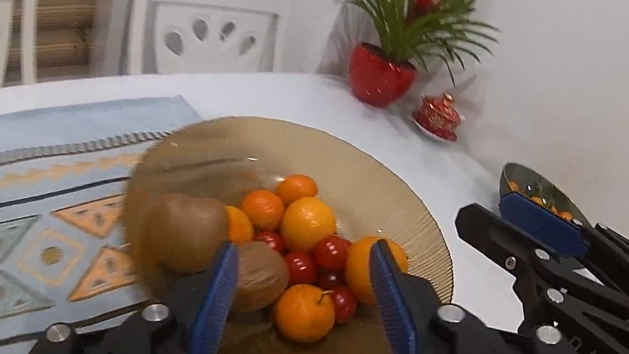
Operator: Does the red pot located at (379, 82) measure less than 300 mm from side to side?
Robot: yes
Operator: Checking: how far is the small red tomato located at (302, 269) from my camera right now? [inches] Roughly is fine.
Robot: 11 in
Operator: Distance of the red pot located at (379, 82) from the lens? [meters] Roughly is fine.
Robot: 0.70 m
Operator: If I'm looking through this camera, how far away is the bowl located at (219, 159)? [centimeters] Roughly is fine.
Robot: 33 cm
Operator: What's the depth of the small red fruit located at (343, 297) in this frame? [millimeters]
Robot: 258 mm
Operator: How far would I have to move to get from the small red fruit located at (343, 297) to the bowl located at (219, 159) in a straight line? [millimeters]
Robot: 177 mm
